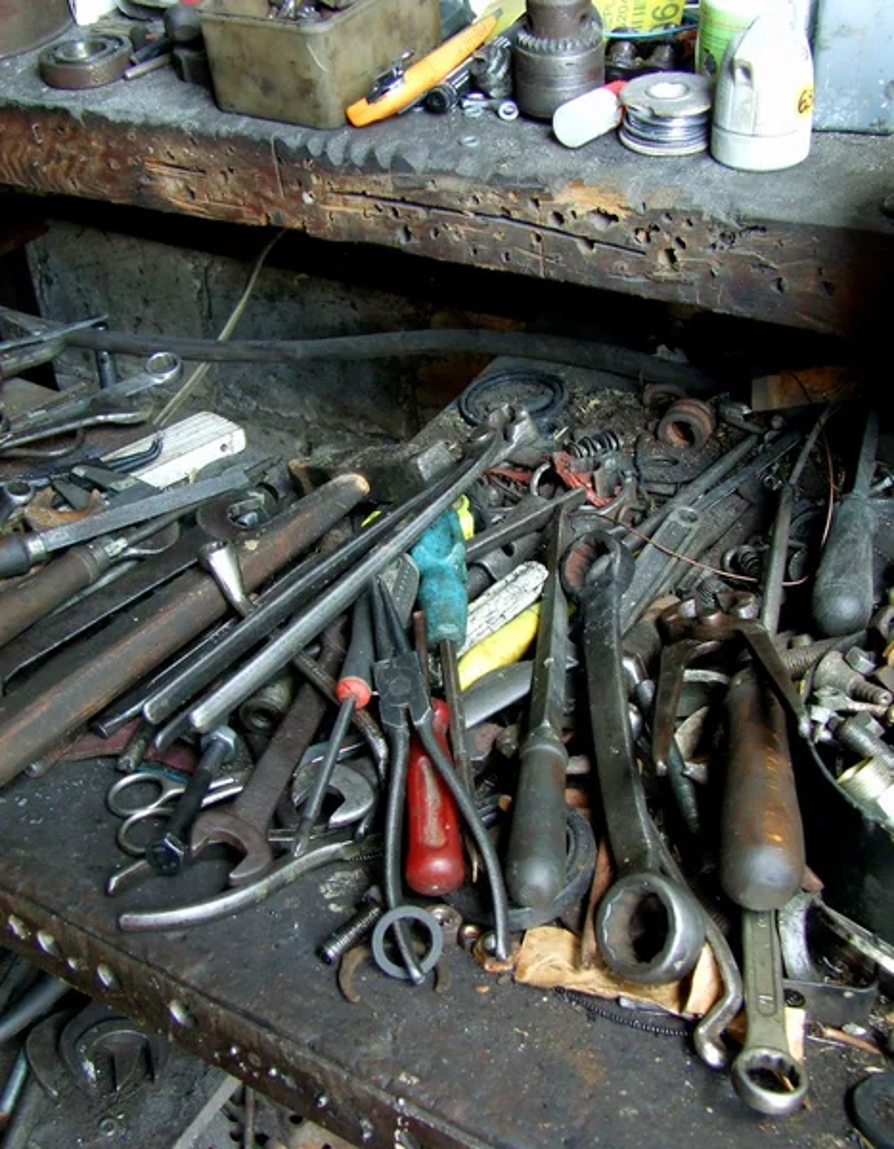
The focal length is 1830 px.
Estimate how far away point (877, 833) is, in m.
0.899
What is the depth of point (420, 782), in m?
0.973
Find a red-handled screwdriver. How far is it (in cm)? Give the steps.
Location: (431, 820)
Endpoints: (433, 699), (435, 897)
Span in the image = √((435 - 433)² + (897 - 699)²) = 198 px
Real span ≈ 10.2 cm
Depth = focal length · real span / span in the image = 1830 · 10.2 / 198 = 94.3 cm
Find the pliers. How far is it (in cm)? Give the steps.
Location: (397, 730)
Endpoints: (378, 585), (500, 956)
Span in the image = √((500 - 378)² + (956 - 585)²) = 391 px
Real span ≈ 21.3 cm
Depth = focal length · real span / span in the image = 1830 · 21.3 / 391 = 99.7 cm
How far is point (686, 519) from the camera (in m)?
1.199
